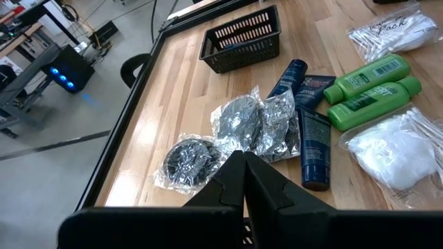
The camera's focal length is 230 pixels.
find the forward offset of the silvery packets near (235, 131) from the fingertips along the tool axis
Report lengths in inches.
Estimated 7.9 in.
